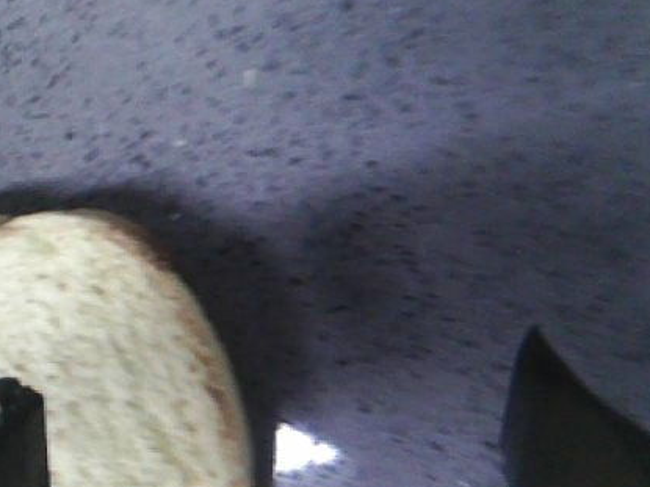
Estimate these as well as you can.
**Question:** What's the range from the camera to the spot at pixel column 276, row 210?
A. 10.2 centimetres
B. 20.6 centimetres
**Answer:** B. 20.6 centimetres

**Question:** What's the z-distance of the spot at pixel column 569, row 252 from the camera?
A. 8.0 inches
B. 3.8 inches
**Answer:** A. 8.0 inches

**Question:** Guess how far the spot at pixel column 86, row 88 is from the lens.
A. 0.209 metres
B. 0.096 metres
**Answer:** A. 0.209 metres

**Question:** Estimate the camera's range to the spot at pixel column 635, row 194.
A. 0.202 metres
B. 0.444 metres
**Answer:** A. 0.202 metres

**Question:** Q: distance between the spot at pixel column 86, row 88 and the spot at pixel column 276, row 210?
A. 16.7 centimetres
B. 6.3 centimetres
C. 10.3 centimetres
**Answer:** B. 6.3 centimetres

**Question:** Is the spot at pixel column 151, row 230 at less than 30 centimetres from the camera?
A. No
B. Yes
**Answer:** B. Yes

